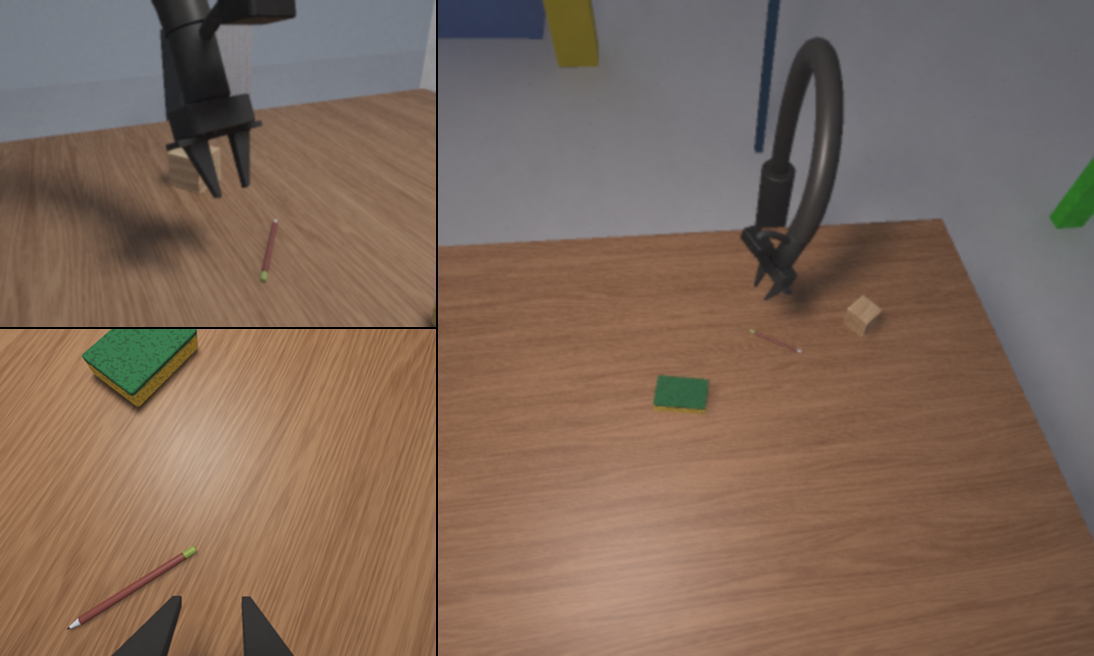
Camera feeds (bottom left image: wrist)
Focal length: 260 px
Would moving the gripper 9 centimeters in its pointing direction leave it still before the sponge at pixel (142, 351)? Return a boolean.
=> true
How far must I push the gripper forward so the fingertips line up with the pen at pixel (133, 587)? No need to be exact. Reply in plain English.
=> Along the tool axis, the pen at pixel (133, 587) sits beyond the tool tip by 8 centimeters.
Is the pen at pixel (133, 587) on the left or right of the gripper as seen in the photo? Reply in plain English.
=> Horizontally, the pen at pixel (133, 587) is offset from the gripper to the left.
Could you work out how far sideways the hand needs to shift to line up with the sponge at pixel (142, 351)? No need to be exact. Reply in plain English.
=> Laterally, the sponge at pixel (142, 351) lies away from the gripper tips by 8 centimeters left.
